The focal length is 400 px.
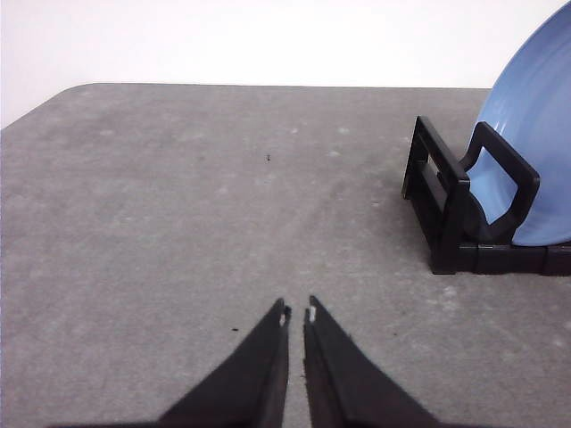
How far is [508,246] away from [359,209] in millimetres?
128

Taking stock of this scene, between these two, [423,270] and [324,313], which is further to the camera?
[423,270]

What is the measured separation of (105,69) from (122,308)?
571 mm

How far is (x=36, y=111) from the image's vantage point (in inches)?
23.22

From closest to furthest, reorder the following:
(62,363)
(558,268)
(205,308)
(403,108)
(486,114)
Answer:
1. (62,363)
2. (205,308)
3. (558,268)
4. (486,114)
5. (403,108)

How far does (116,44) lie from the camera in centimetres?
67.7

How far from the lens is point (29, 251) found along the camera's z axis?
1.053 ft

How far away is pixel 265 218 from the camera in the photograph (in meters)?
0.363

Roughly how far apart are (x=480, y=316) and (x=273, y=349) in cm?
22.3

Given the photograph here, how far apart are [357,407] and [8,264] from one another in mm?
330

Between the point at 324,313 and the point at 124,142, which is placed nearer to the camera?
the point at 324,313

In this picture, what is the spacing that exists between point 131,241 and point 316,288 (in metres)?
0.159

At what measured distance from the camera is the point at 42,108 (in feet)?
1.973

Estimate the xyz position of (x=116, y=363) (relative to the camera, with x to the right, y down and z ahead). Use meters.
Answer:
(-0.105, 0.087, 0.236)

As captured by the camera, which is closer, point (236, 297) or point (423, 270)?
point (236, 297)

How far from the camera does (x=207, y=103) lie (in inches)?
24.44

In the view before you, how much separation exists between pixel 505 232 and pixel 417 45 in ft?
1.565

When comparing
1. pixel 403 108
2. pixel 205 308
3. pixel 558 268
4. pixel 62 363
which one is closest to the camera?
pixel 62 363

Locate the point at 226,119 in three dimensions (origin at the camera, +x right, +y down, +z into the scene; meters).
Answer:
(-0.100, -0.133, 0.569)

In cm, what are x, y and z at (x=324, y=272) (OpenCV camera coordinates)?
(2.0, 4.4, 30.5)

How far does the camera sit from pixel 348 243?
0.335 meters

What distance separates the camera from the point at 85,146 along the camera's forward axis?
19.15 inches

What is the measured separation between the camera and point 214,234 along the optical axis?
34.2 centimetres
